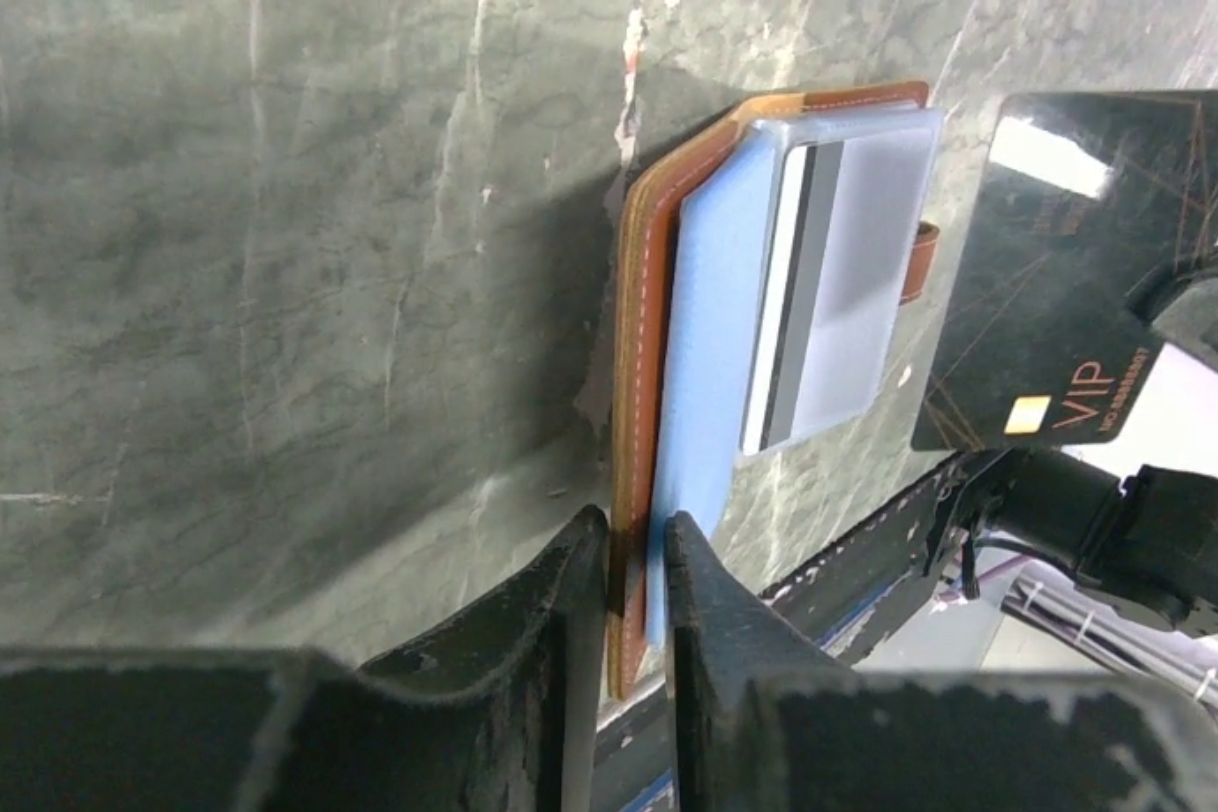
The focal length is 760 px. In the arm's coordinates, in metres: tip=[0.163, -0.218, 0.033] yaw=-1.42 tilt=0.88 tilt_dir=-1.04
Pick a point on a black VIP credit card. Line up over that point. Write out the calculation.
Black VIP credit card: pixel (1118, 168)
Where the gripper would land: (535, 455)
Offset right in the image: about 0.093 m
Offset up in the image: about 0.058 m
Image right, in the arm's axes = (cos(yaw), sin(yaw)) = (cos(-1.42), sin(-1.42)) = (0.150, -0.989)
Image up, in the arm's axes = (-sin(yaw), cos(yaw)) = (0.989, 0.150)
Move = offset right * image right + offset up * image up = 0.093 * (0.150, -0.989) + 0.058 * (0.989, 0.150) = (0.071, -0.083) m
Goal = tip + move = (0.163, -0.218) + (0.071, -0.083) = (0.234, -0.301) m
Distance to move = sqrt(0.071^2 + (-0.083)^2) = 0.109 m
Already lined up (within 0.02 m)? 0.109 >= 0.02, so no
